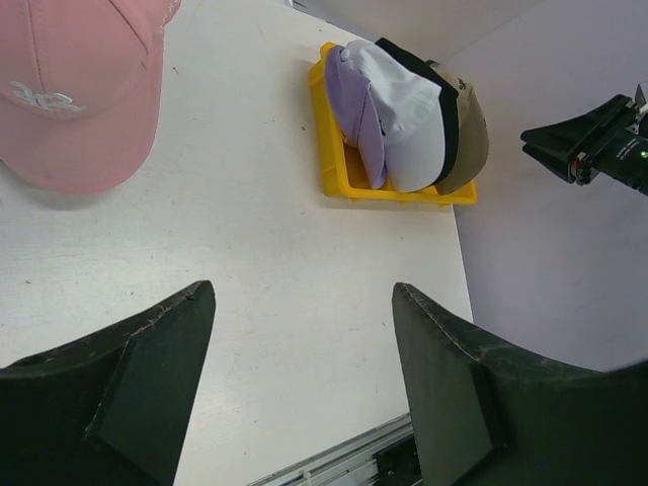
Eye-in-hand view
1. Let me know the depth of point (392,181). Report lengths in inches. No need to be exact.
It's roughly 26 inches from the lens.
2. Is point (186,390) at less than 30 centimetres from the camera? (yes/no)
yes
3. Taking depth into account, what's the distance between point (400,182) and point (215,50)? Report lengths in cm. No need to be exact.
roughly 34 centimetres
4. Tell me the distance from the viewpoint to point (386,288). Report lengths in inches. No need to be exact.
Roughly 27 inches from the viewpoint.
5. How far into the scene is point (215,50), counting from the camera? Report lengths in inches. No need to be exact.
It's 22 inches away.
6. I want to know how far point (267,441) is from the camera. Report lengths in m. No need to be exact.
Maybe 0.50 metres.
